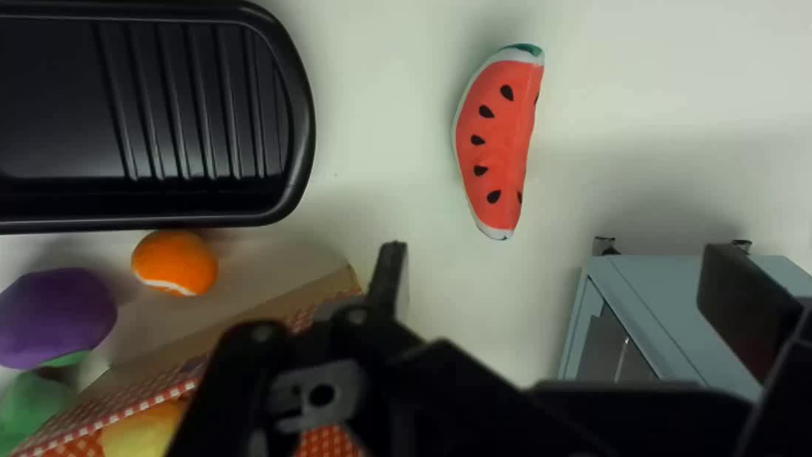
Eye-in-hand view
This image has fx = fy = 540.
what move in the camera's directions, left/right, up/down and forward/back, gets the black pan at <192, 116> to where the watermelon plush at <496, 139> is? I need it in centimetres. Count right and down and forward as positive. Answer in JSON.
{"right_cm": 20.8, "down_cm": 1.5, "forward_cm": -0.1}
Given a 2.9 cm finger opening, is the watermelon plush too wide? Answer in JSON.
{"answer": true}
